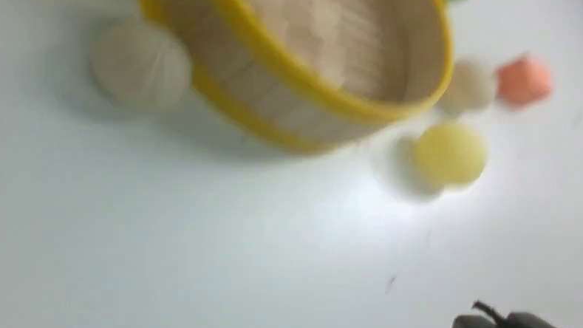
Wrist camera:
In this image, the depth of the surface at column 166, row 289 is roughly 13 in.
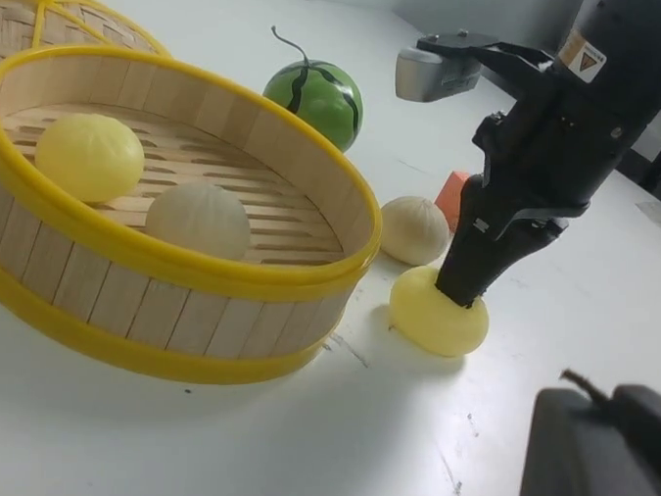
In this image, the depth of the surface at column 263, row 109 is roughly 22 in.
